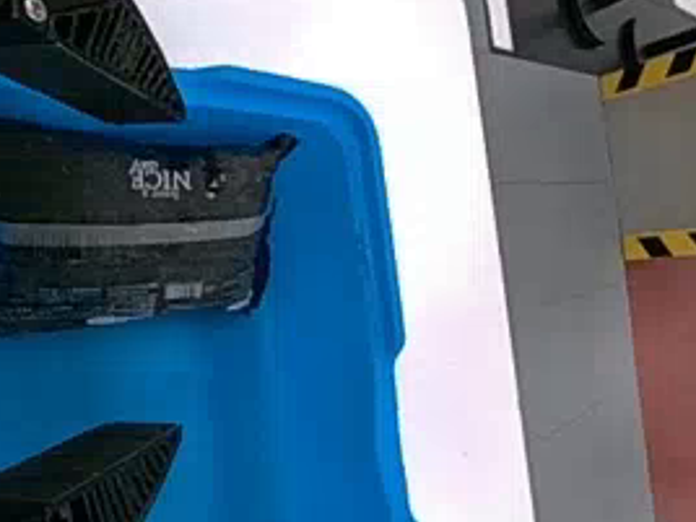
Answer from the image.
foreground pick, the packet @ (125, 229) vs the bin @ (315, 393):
packet
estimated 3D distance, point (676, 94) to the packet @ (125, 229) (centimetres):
218.5
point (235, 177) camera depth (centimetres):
22.9
